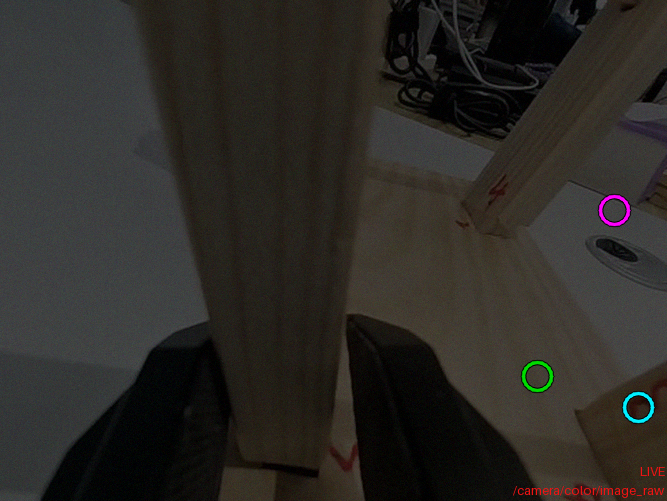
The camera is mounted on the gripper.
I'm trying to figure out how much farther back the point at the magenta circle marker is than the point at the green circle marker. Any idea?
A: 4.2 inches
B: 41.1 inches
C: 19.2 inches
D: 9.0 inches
D
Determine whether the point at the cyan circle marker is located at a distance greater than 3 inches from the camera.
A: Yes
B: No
A
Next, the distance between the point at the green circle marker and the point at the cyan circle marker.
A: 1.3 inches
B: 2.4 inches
A
